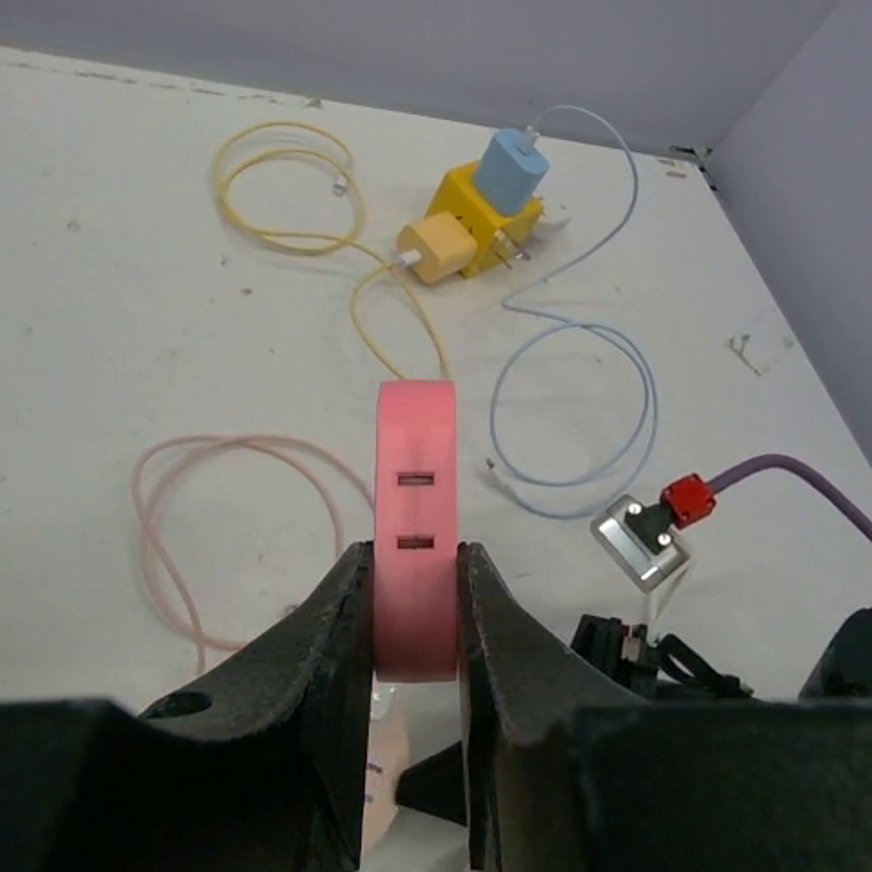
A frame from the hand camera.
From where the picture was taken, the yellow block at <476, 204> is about 508 millimeters away.
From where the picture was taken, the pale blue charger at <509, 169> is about 486 millimeters away.
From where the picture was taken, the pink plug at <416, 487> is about 137 millimeters away.
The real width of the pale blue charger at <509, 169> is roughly 44 millimeters.
